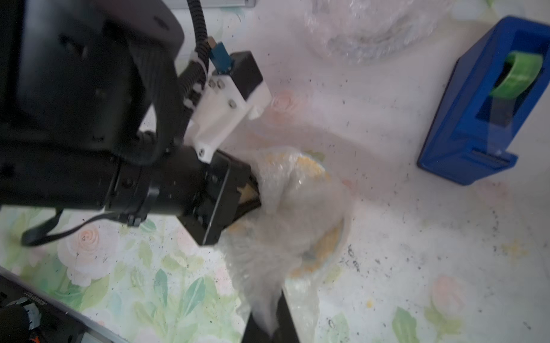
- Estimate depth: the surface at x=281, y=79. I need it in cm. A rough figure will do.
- about 30 centimeters
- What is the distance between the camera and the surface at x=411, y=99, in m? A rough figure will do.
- about 0.27 meters
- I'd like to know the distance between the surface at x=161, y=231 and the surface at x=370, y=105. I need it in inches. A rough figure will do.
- about 13 inches
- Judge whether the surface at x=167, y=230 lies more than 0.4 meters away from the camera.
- nope
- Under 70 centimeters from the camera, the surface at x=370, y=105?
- yep
